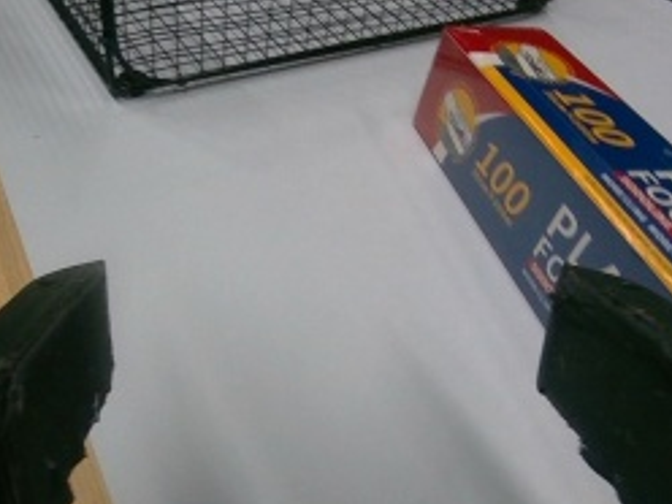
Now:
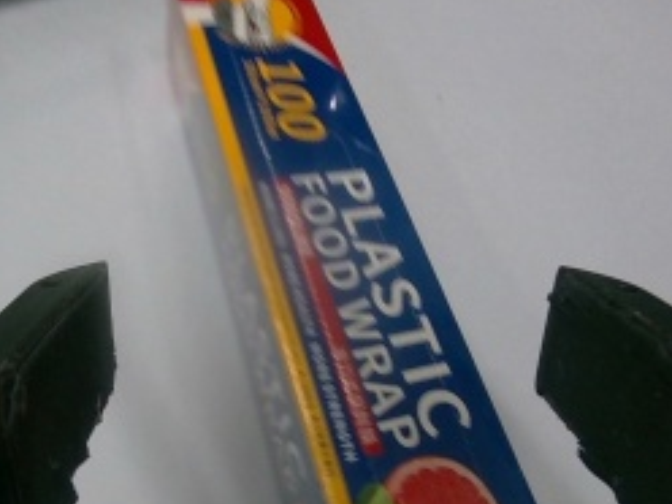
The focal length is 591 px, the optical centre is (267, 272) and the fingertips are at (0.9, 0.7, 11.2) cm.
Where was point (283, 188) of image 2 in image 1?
[624, 178]
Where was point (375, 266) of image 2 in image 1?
out of view
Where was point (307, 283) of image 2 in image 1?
out of view
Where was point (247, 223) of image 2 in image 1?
[602, 204]
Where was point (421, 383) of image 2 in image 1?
out of view
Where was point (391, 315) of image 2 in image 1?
out of view
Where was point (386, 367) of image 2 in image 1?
out of view
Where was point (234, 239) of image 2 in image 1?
[564, 228]
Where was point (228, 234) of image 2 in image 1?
[552, 227]
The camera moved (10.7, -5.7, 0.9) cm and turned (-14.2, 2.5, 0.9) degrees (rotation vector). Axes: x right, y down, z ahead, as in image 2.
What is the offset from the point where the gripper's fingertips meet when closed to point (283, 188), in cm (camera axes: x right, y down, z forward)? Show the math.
In image 1: (624, 178)
Lens distortion: small
Without the rotation = (624, 178) rotated by (14.2, -2.5, -0.9) degrees = (612, 17)
Disparity in x = 612 - 283 = 329 px
Pixels from centre = 612 - 267 = 345 px
Depth = (focal length × move right - pixels from centre × move ahead) / disparity = (591 × 10.7 - 345 × 0.9) / 329 = (6323.7 - 310.5) / 329 = 6013.2 / 329 = 18.3 cm
Right of the camera = (x - centre x) × depth / focal length = (283 - 267) × 18.3 / 591 = 0.5 cm
Down from the camera = (y - centre y) × depth / focal length = (188 - 272) × 18.3 / 591 = -2.6 cm
From the fingertips = (right, down, depth) - fingertips = (0.5, -2.6, 18.3) - (0.9, 0.7, 11.2) = (-0.4, -3.3, 7.1) cm
Would closing now pinch that exact spot? no
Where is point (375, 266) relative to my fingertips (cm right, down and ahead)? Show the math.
In image 1: out of view, so can't triangulate
Depth ≈ 17.3 cm
Right of the camera = (x - centre x) × depth / focal length = (375 - 267) × 17.3 / 591 = 3.2 cm
Down from the camera = (y - centre y) × depth / focal length = (266 - 272) × 17.3 / 591 = -0.2 cm
From the fingertips = (right, down, depth) - fingertips = (3.2, -0.2, 17.3) - (0.9, 0.7, 11.2) = (2.3, -0.9, 6.1) cm
Would closing now pinch that exact spot? no
